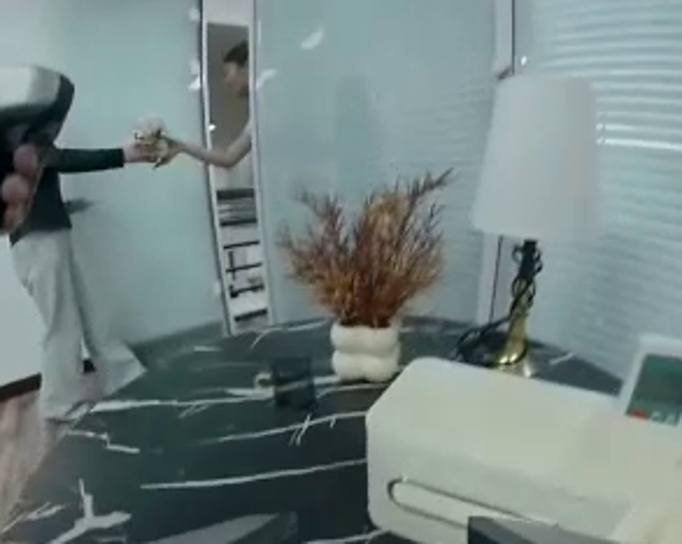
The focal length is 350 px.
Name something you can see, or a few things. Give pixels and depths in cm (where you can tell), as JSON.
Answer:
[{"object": "cream box", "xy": [524, 445], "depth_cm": 19.1}, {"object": "person", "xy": [57, 222]}]

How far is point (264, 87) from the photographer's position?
128.4cm

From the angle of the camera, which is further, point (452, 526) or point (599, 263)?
point (599, 263)

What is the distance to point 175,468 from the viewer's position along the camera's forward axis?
30.9cm

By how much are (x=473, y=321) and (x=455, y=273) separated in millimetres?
111

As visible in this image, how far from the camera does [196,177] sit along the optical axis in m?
2.106

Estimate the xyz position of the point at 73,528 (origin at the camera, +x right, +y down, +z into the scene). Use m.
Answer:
(-0.250, 0.213, 0.223)

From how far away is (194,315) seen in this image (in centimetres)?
218.5

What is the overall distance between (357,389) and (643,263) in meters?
0.460

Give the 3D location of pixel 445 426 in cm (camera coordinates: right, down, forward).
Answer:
(7.1, 10.5, 21.6)

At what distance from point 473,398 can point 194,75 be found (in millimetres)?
2372

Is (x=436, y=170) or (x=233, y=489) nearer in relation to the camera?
(x=233, y=489)

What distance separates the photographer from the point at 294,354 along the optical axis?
0.564 m

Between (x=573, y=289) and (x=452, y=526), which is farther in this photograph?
(x=573, y=289)

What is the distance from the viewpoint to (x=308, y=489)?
11.16 inches

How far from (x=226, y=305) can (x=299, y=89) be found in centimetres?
155.9

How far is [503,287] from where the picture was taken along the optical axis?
62.4 cm

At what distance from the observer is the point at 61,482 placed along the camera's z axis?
0.276m
